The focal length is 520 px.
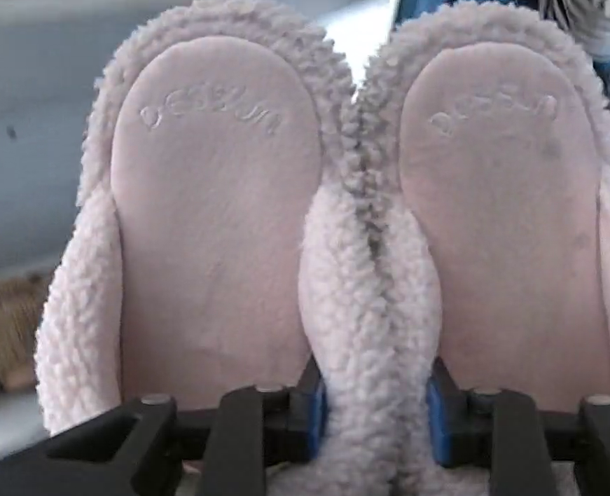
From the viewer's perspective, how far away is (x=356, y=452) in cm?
10.0

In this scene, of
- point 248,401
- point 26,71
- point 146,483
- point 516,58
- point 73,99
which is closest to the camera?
point 146,483

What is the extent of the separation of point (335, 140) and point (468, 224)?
4.1cm

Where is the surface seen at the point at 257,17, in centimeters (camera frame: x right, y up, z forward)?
(-1.5, 6.4, 13.4)

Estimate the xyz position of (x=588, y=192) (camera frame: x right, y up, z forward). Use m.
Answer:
(0.075, 0.015, 0.124)

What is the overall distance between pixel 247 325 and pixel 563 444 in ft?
0.27

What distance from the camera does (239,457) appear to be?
73mm

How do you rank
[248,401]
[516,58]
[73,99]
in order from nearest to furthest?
[248,401] < [516,58] < [73,99]

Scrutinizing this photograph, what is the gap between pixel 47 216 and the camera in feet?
2.00

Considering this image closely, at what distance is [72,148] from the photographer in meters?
0.58

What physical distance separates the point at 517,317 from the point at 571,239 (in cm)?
2.6

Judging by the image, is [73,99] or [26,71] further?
[73,99]

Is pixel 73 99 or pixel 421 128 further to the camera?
pixel 73 99

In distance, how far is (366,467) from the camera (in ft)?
0.32

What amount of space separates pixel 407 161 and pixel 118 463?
0.323ft

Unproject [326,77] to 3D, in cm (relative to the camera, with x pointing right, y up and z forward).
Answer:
(0.5, 4.6, 13.5)

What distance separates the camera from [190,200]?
134 mm

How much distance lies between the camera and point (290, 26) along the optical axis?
13.4cm

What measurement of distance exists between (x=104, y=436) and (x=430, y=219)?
3.64 inches

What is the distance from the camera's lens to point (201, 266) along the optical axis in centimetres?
13.4

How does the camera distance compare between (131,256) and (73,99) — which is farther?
(73,99)

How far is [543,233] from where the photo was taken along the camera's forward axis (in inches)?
4.96

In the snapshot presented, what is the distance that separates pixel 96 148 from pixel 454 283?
105mm
